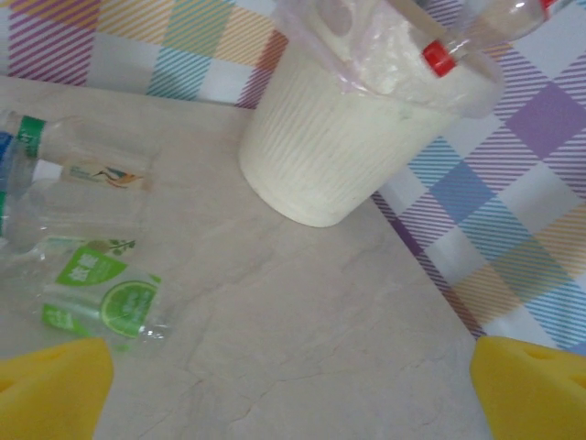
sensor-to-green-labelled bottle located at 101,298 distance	0.275 m
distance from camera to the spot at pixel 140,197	0.368 m
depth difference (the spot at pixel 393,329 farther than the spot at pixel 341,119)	0.095 m
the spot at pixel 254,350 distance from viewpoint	0.379 m
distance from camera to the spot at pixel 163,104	0.560 m
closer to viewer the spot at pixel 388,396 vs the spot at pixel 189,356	the spot at pixel 189,356
